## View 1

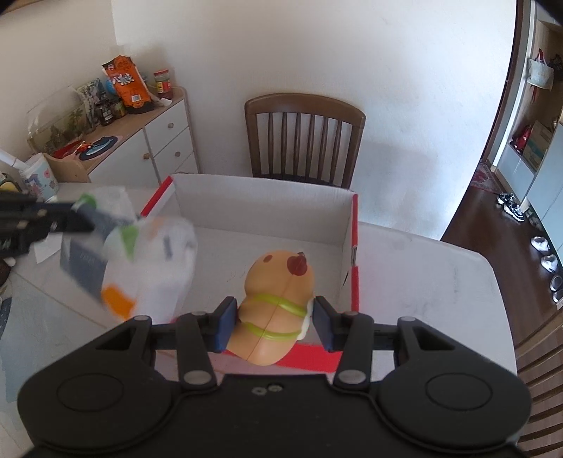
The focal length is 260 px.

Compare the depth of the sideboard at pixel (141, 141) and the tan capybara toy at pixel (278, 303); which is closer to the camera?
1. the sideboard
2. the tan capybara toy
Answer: 2.
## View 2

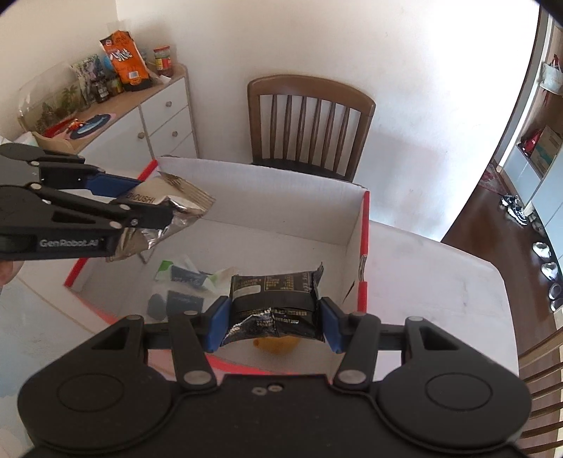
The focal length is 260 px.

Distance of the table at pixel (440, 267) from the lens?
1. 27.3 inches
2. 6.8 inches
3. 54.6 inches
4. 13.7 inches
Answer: 4.
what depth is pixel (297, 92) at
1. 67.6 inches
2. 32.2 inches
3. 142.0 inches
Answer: 2.
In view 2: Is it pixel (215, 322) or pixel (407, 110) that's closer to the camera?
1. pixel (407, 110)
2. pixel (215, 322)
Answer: 2.
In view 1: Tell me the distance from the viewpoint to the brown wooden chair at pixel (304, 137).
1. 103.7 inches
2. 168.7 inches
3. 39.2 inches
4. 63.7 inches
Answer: 3.
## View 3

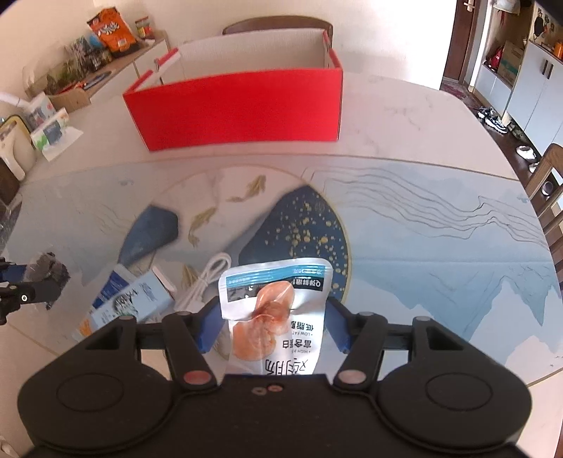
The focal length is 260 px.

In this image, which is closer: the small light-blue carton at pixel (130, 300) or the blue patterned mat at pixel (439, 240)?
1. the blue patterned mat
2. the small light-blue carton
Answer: 2.
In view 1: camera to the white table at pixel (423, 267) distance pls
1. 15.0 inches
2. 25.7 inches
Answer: 1.
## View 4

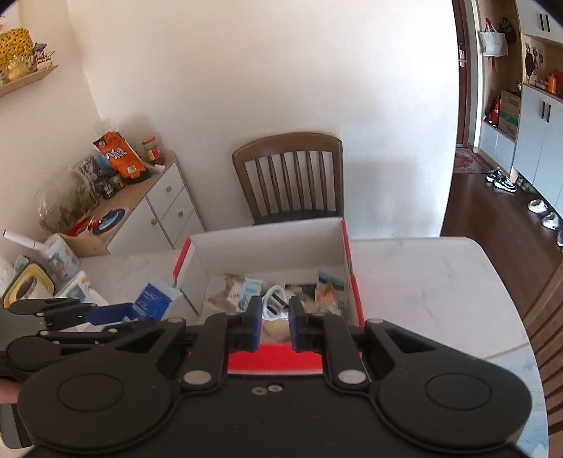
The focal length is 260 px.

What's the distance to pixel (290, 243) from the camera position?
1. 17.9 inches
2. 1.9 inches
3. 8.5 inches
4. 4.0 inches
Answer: 1.
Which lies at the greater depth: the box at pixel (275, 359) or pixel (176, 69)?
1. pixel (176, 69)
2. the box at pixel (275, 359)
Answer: 1.
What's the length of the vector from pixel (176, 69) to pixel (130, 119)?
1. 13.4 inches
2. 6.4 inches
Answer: 1.
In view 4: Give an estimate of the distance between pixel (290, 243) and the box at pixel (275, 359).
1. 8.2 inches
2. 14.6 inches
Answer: 1.
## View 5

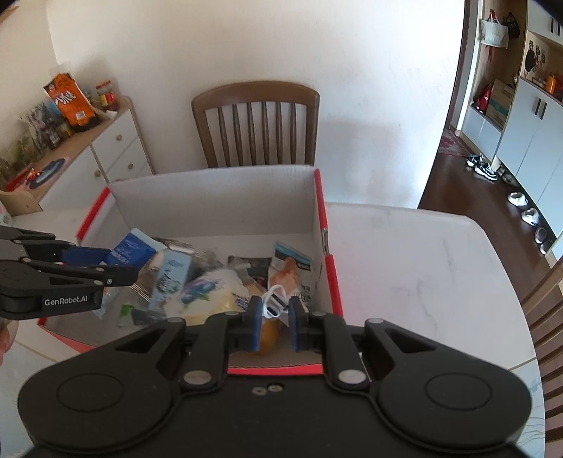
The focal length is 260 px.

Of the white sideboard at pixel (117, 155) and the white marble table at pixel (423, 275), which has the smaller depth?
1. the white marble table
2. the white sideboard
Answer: 1.
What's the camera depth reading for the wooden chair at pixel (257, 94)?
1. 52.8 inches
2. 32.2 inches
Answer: 2.
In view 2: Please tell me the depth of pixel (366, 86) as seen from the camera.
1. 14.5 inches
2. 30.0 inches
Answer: 2.
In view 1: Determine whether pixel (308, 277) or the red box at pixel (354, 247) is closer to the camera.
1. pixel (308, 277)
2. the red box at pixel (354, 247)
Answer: 1.
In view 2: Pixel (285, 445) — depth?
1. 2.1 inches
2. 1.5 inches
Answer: 2.
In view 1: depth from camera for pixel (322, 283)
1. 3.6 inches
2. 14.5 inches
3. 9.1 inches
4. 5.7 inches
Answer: 2.
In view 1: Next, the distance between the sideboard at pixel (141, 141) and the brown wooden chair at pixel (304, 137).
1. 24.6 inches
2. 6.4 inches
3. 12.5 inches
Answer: 1.
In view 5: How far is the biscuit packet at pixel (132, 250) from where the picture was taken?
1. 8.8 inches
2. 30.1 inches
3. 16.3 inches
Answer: 1.
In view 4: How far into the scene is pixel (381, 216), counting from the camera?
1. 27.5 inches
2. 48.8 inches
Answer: 2.
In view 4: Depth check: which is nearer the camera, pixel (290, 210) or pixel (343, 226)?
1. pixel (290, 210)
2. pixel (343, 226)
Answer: 2.
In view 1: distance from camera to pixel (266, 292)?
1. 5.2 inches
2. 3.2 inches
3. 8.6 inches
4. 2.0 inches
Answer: 1.
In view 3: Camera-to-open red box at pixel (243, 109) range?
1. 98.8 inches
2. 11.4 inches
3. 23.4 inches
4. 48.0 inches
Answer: 2.
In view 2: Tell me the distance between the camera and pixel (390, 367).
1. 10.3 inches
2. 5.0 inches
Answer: 1.
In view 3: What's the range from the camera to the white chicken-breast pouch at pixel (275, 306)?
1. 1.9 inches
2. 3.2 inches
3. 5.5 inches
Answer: 3.
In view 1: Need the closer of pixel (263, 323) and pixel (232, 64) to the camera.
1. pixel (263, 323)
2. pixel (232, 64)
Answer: 1.
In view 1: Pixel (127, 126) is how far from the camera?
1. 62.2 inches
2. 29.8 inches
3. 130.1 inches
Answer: 2.
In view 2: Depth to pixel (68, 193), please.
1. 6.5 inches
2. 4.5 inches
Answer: 2.
